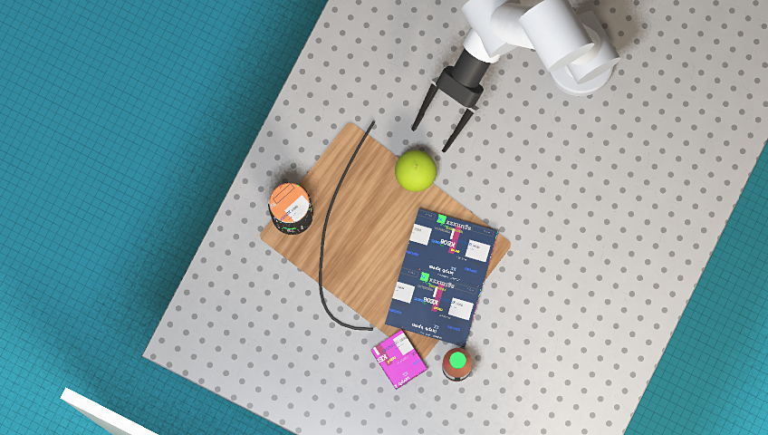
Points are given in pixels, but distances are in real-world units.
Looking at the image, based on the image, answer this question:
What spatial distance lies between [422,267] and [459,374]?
0.238 metres

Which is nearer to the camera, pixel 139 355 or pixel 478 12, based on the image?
pixel 478 12

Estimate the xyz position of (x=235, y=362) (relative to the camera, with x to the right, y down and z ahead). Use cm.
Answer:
(-28.3, 27.6, 475.0)

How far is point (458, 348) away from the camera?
4.660 m

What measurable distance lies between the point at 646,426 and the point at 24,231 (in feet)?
4.877

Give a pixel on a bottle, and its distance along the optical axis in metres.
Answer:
(456, 364), 4.618 metres

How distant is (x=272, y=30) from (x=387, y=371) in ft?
4.331

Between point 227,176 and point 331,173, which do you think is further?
point 227,176

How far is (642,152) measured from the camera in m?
4.810

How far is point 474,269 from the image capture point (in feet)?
15.619

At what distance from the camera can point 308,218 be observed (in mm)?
4709

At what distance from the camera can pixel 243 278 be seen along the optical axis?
4777 millimetres

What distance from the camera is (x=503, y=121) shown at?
15.824ft

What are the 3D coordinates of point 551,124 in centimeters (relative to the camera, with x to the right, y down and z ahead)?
(32.4, -18.0, 482.1)

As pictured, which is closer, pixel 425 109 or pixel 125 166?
pixel 425 109

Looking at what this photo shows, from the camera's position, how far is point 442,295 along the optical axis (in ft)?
15.593

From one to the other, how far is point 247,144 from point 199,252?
3.218 ft

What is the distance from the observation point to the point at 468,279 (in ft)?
15.609
